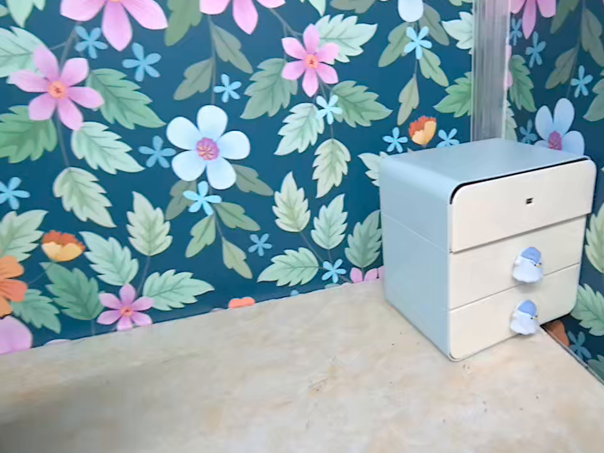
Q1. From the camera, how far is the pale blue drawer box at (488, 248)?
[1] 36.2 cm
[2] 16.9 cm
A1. 1

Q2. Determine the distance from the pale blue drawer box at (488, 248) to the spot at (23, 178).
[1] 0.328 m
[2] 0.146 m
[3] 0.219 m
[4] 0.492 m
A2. 4

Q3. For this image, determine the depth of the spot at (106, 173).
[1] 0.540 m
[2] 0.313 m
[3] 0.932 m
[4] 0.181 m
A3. 1

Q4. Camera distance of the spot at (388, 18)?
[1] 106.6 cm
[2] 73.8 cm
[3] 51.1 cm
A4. 3

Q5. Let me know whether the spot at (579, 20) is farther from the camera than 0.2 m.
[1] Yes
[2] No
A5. 1

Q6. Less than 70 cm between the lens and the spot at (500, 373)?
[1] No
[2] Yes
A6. 2

